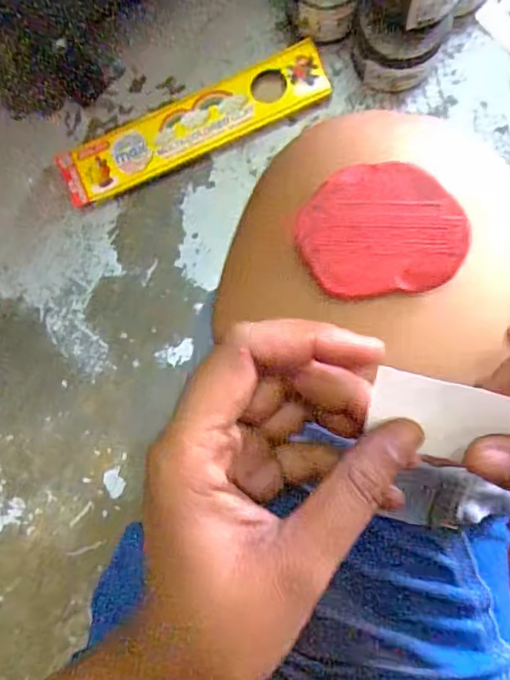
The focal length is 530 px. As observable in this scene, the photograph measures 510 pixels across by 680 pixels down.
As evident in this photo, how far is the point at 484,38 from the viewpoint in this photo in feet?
1.428

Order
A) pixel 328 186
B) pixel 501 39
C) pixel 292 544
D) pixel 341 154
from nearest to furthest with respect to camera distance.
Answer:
pixel 292 544
pixel 328 186
pixel 341 154
pixel 501 39

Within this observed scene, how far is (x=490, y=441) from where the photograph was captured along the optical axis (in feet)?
0.523

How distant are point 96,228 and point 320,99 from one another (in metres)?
0.218

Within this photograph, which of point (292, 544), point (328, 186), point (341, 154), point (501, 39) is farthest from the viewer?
point (501, 39)

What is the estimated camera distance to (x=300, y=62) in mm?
434

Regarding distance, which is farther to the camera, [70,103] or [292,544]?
[70,103]

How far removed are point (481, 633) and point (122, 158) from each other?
0.415 m

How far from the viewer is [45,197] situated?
0.471m

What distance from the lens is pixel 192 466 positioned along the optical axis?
0.158 metres

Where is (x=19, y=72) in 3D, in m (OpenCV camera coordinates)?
(-0.204, -0.232, 0.464)

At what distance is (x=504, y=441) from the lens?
0.523 ft

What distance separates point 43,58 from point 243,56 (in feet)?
0.559

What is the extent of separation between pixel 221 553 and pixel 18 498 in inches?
14.86

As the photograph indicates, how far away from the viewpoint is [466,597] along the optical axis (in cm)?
25.4

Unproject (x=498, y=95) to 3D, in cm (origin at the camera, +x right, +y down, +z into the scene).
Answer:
(19.9, -20.0, 43.7)

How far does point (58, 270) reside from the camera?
1.539 ft

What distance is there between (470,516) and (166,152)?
1.181 ft

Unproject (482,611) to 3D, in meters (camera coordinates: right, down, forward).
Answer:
(0.111, 0.133, 0.262)

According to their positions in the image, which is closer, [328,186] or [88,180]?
[328,186]

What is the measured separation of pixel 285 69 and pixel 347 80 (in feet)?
0.176

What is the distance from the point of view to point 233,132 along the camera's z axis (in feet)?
1.459

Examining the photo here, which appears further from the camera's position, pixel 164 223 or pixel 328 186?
pixel 164 223
